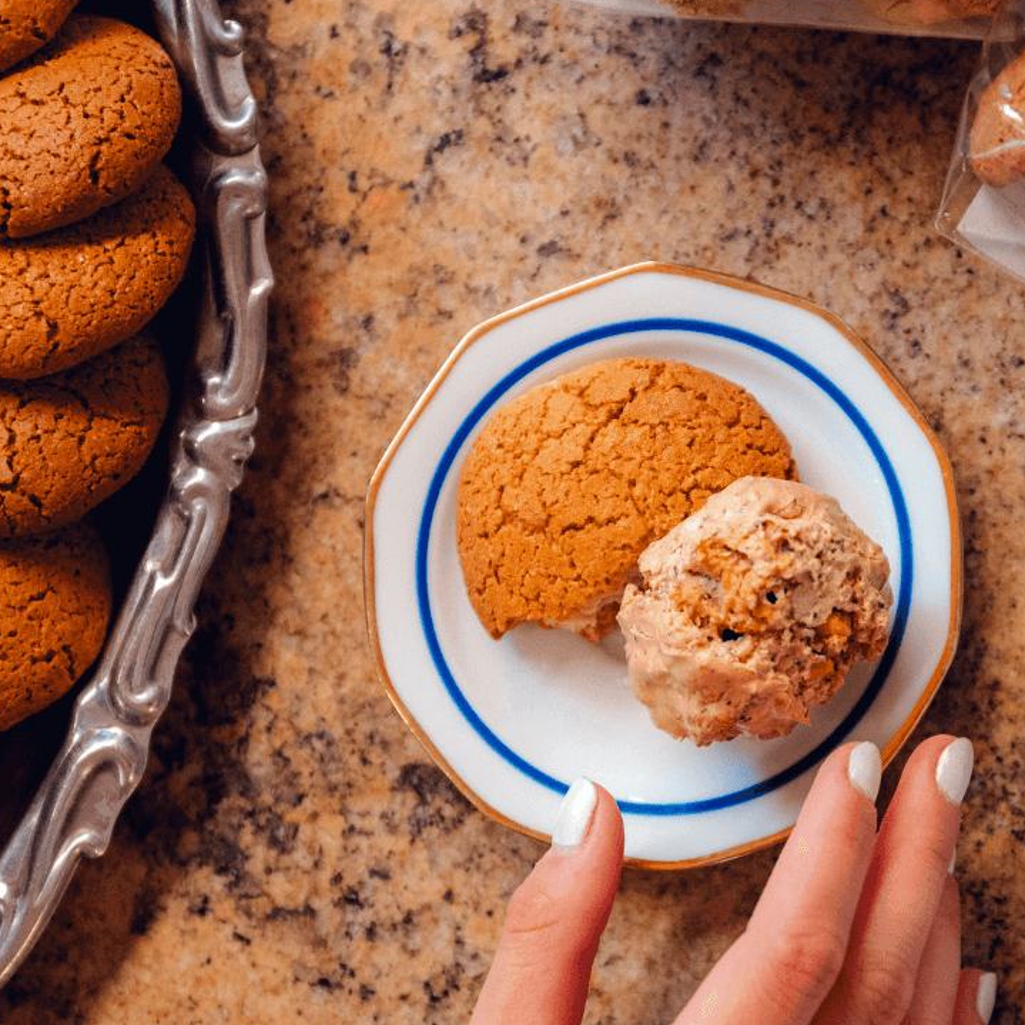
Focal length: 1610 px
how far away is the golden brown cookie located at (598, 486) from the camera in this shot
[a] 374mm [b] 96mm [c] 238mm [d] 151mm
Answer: [a] 374mm
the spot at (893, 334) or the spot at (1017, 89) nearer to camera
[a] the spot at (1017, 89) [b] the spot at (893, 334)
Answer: [a] the spot at (1017, 89)
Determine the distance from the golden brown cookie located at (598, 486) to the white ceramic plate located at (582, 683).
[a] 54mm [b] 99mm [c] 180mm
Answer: [a] 54mm
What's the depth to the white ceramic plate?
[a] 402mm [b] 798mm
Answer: [a] 402mm
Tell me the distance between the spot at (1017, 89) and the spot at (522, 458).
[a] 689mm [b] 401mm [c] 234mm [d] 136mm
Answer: [d] 136mm
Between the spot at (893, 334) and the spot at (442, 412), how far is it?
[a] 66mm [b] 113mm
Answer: [b] 113mm
